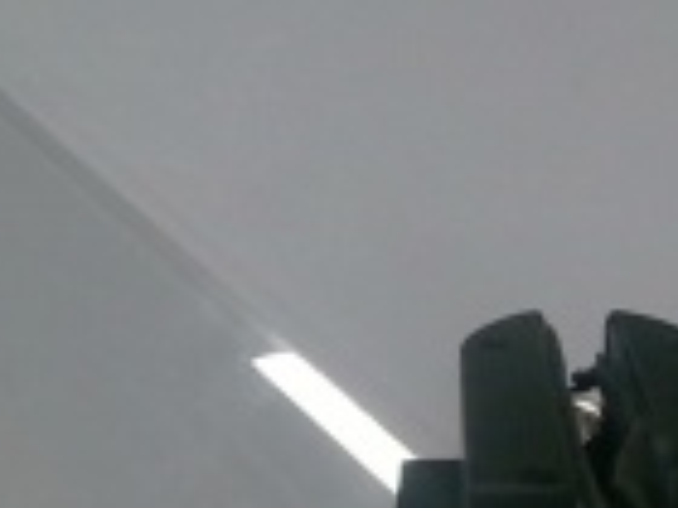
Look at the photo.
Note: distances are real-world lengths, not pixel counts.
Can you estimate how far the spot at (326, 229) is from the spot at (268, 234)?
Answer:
Roughly 12 mm
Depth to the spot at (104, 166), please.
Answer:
Roughly 239 mm
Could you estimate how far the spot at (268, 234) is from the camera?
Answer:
Roughly 219 mm
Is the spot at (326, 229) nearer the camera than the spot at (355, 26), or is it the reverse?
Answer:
The spot at (326, 229)
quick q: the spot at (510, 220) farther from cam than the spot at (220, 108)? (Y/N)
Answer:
N
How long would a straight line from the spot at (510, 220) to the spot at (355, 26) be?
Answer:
Roughly 79 mm
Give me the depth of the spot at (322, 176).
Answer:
Roughly 230 mm
